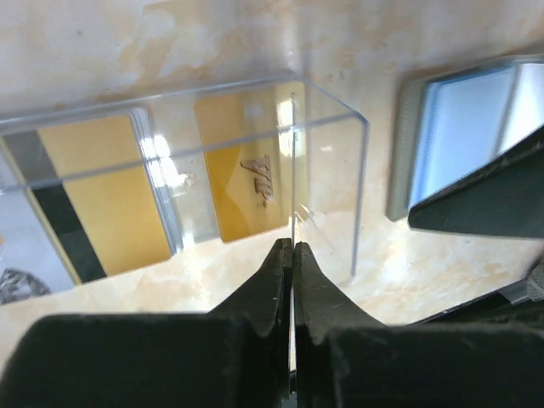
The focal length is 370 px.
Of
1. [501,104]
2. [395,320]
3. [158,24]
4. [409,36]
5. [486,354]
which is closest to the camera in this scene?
[486,354]

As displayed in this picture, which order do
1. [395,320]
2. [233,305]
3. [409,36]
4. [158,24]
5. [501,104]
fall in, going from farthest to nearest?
[395,320] > [501,104] > [409,36] > [158,24] > [233,305]

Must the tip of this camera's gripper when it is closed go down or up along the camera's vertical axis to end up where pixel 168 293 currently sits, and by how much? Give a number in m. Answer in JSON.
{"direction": "down", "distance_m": 0.038}

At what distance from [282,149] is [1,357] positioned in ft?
0.68

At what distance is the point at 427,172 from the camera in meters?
0.24

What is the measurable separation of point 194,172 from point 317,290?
0.12 m

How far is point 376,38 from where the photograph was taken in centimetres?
18.9

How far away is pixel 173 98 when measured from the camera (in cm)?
17.3

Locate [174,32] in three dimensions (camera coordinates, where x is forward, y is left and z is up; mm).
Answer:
(159, 41, 73)

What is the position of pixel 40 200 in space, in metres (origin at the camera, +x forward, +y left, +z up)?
(0.170, 0.104, 0.002)

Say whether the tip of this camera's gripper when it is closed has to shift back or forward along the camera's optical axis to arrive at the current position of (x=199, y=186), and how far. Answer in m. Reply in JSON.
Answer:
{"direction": "forward", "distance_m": 0.053}

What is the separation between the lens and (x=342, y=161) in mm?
226

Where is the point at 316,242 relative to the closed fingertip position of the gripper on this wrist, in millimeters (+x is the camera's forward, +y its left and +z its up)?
(110, -24, -8)

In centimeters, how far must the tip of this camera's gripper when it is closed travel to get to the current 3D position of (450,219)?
7.3

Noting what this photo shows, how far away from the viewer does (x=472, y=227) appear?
0.16 metres

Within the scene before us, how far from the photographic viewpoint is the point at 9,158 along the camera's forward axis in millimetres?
165

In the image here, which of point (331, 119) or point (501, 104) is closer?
point (331, 119)

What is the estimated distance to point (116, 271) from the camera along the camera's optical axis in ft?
0.66

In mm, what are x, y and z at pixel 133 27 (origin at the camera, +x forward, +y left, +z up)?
(153, 57, 72)

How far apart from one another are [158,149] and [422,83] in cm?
15.0

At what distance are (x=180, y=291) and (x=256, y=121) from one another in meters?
0.12

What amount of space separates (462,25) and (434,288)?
241 millimetres

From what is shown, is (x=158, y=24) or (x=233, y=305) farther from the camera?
(x=158, y=24)

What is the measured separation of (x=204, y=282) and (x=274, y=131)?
11.1 cm

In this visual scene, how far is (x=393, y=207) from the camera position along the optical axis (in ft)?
0.85

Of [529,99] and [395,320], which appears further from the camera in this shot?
[395,320]

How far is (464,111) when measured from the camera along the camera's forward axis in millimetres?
220
